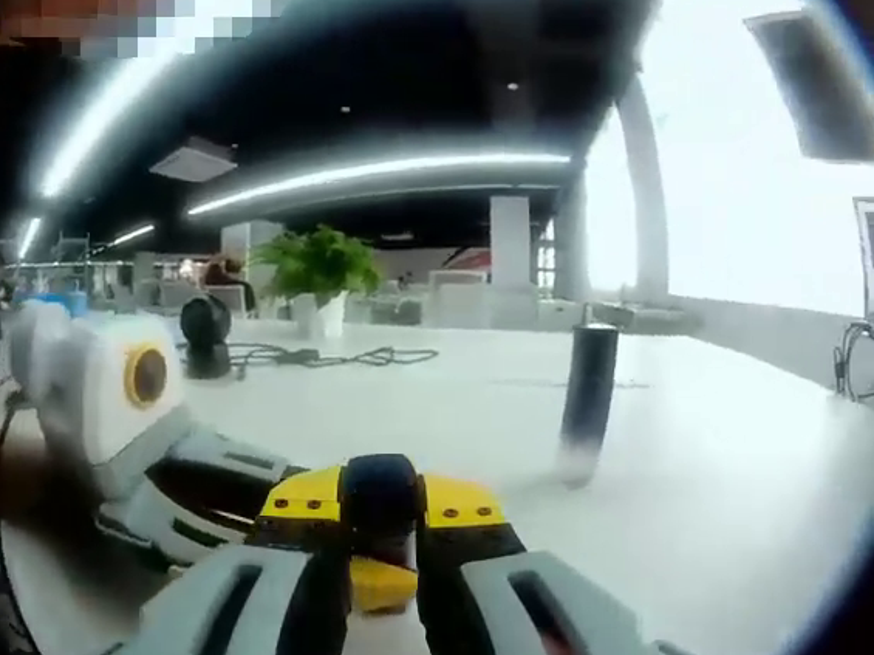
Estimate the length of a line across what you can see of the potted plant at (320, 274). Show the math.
Physical span ≈ 26.1 cm
Edges: (288, 299), (363, 241)
Apparent span = √((363 − 288)² + (299 − 241)²) = 95 px
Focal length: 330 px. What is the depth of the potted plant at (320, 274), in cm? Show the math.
Distance = focal length × physical span ÷ apparent span = 330 × 26.1 ÷ 95 = 90.7 cm
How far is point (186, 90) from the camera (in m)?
1.969
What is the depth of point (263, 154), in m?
3.446
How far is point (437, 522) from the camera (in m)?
0.074
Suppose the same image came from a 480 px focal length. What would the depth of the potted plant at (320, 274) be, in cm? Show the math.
Distance = focal length × physical span ÷ apparent span = 480 × 26.1 ÷ 95 = 131.9 cm
